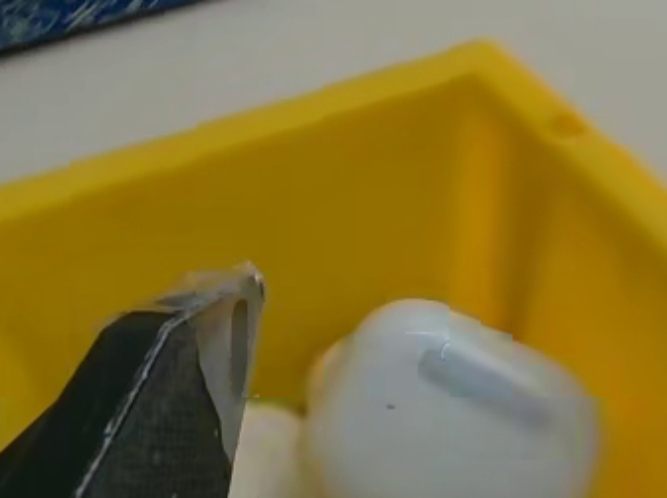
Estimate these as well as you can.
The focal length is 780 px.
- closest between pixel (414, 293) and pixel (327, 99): pixel (327, 99)
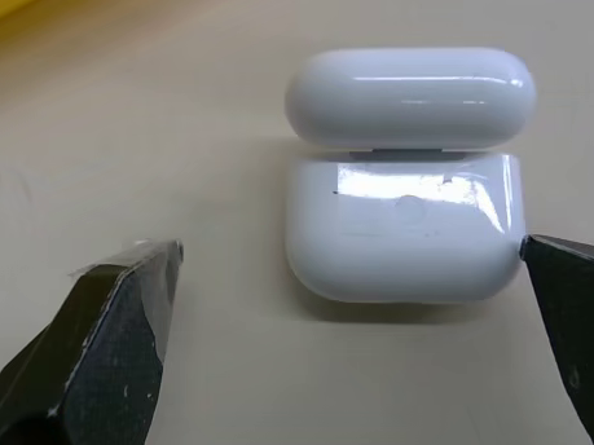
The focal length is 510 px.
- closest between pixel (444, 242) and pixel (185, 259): pixel (444, 242)
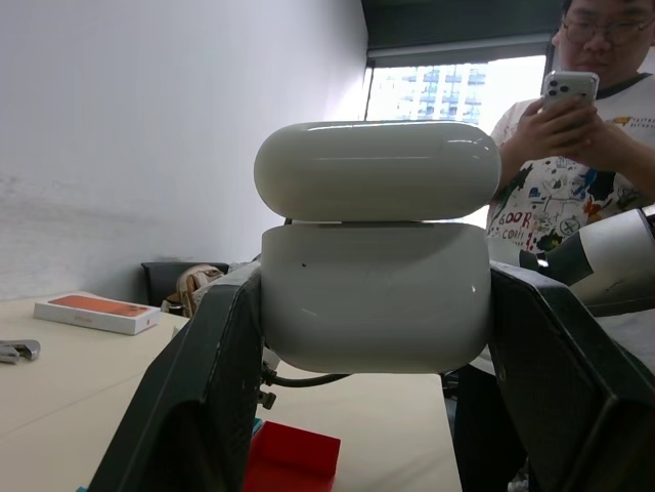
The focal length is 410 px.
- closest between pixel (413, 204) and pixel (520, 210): pixel (413, 204)
